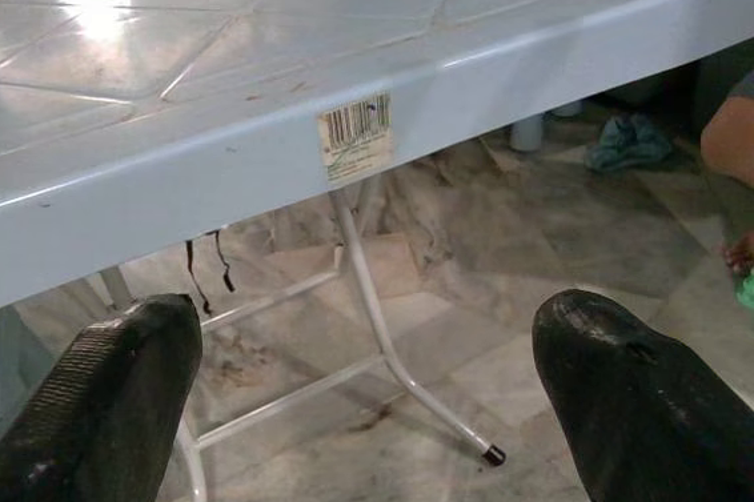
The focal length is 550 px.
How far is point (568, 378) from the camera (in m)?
0.090
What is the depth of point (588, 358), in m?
0.083
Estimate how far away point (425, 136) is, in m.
0.234
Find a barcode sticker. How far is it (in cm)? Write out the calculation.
Location: (353, 135)
Endpoints: (348, 104), (369, 174)
Size in pixels = sqrt((369 - 348)^2 + (174 - 104)^2) = 73 px
Physical size: about 3.0 cm
Depth = focal length * physical size / size in pixels = 550 * 3.0 / 73 = 22.6 cm
